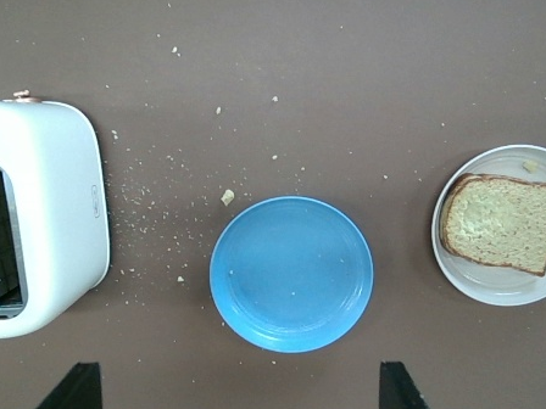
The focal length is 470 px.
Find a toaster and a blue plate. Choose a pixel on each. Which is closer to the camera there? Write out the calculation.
Toaster: pixel (20, 157), depth: about 41.2 cm
Blue plate: pixel (290, 276), depth: about 58.9 cm
Depths: 41.2 < 58.9
Answer: toaster
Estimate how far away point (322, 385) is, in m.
0.616
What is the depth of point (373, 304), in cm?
59.9
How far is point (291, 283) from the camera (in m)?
0.590
